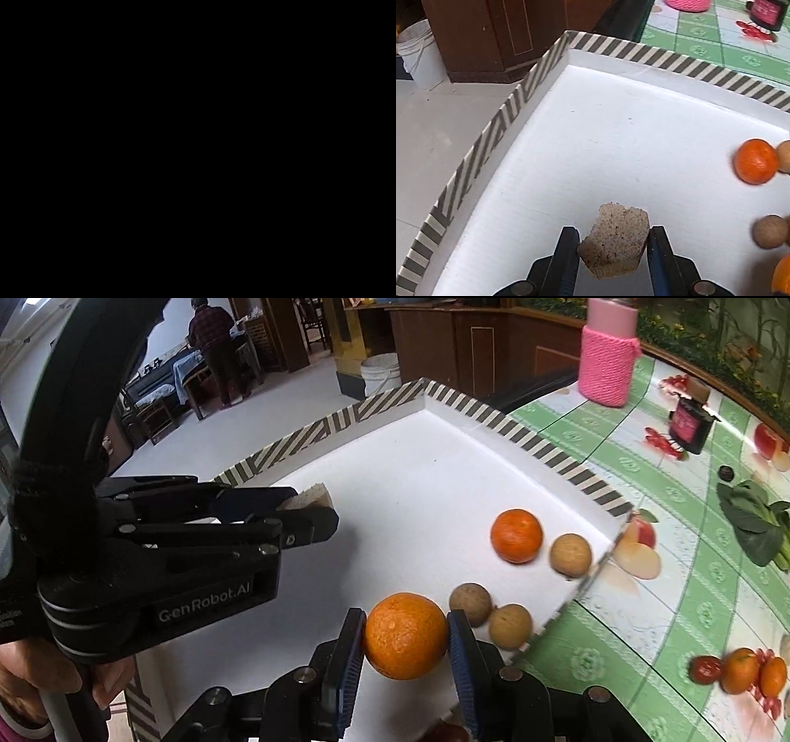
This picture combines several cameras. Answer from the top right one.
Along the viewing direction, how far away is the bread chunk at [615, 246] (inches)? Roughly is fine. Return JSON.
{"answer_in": 4}

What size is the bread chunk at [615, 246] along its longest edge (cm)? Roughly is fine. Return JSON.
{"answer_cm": 3}

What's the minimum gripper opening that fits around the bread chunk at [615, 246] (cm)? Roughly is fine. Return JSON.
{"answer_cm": 2}

